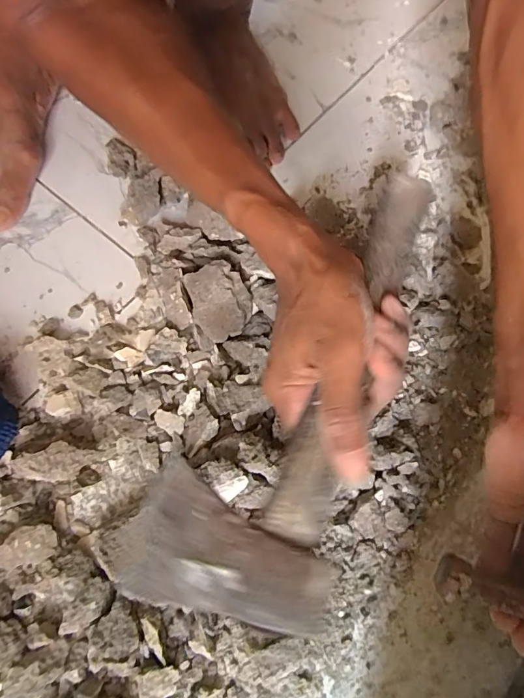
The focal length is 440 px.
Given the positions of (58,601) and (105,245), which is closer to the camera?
(58,601)

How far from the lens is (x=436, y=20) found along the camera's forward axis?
50.6 cm

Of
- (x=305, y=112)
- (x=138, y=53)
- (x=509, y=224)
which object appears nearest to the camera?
(x=509, y=224)

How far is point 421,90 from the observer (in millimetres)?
476

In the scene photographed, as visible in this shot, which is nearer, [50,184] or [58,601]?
[58,601]

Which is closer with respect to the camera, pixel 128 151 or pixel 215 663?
pixel 215 663

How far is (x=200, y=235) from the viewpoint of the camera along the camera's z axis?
0.39 m

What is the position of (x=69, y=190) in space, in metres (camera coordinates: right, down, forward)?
(-0.180, -0.149, 0.417)

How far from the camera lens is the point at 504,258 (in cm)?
23.0

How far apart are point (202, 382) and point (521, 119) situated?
0.861 ft

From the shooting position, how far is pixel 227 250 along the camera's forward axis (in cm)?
38.4

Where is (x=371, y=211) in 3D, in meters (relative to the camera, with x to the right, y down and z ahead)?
(0.104, -0.131, 0.422)

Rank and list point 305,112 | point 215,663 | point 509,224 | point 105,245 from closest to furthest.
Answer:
point 509,224 → point 215,663 → point 105,245 → point 305,112

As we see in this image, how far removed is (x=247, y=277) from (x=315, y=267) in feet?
0.51

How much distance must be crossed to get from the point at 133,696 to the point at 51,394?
0.22 metres

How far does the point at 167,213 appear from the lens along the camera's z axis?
1.356 ft

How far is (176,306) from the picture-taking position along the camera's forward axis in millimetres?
363

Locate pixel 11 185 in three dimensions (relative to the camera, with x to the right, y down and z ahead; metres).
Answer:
(-0.224, -0.146, 0.397)

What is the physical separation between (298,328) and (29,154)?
0.33 metres

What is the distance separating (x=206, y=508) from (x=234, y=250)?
23.2 centimetres

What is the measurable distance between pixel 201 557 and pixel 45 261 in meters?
0.30

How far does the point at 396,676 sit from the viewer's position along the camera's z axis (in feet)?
1.00

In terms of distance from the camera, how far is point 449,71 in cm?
48.8
